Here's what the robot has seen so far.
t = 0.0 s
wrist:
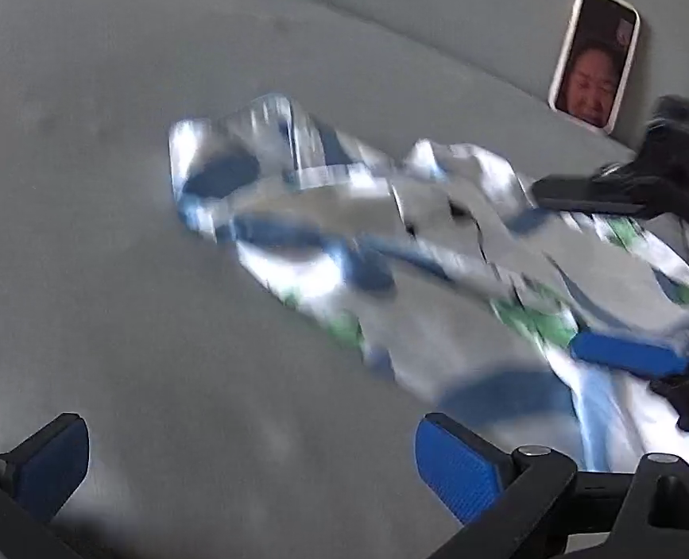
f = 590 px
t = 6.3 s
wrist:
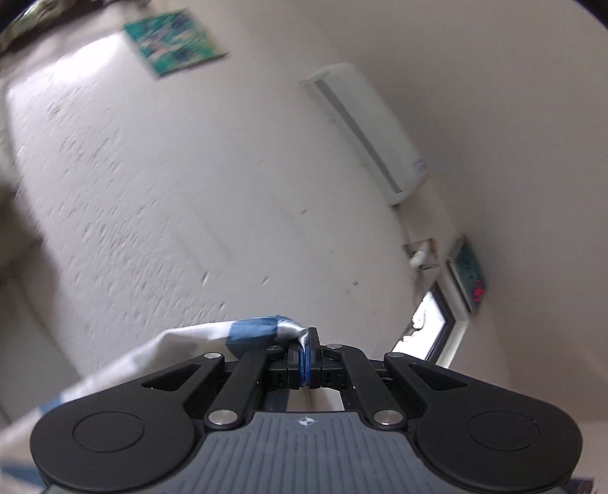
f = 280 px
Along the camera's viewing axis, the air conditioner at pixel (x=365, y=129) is 52 in out.
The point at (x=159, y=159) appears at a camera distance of 36 in.
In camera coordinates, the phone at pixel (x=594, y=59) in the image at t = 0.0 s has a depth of 24 in.
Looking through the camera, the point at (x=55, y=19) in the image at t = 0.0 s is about 15 in away.
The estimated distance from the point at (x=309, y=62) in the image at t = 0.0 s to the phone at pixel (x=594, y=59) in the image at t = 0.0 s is 14 in.
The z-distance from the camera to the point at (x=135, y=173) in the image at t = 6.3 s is 34 in.
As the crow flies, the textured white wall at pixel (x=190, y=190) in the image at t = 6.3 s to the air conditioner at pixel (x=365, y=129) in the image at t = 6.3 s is 36 in.
